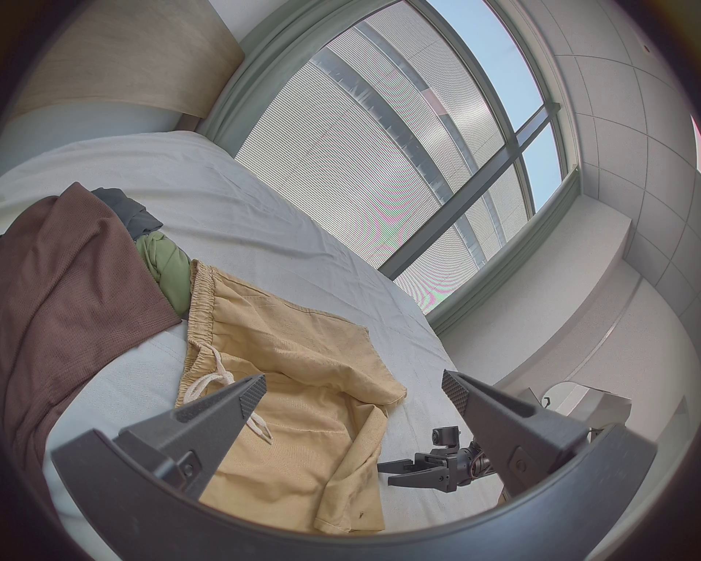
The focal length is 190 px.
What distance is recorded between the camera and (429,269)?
5.147 feet

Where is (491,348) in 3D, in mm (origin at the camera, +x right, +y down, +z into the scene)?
(1436, 682, 1585)

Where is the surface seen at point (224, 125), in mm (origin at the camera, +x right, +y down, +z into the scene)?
(-635, -786, 669)

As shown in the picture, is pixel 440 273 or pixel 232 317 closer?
pixel 232 317

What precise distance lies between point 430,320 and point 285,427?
1793 millimetres

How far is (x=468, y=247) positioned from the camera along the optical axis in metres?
1.52

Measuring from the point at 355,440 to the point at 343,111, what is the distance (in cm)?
137.2

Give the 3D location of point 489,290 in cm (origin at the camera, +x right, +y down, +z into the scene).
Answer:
(145.9, 9.6, 169.8)

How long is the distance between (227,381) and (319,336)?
22.5 centimetres

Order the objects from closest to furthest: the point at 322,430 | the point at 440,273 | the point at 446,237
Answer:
1. the point at 322,430
2. the point at 446,237
3. the point at 440,273

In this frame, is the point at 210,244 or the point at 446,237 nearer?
the point at 210,244

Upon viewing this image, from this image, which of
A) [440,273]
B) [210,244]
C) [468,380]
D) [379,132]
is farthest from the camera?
[440,273]

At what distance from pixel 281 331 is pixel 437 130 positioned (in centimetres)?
150.1

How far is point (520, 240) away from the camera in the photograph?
140.2 cm

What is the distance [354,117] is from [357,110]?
0.05 m

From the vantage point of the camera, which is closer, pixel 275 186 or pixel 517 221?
pixel 275 186

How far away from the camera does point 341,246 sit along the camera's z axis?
1.14 metres

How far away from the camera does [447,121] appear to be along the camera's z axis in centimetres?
97.1

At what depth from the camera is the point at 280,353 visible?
0.730 feet

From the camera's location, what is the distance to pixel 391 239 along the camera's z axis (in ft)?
4.71

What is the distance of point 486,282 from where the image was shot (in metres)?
1.61

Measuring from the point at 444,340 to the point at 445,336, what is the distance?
4.8 cm

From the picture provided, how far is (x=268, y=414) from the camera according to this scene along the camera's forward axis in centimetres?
19.3
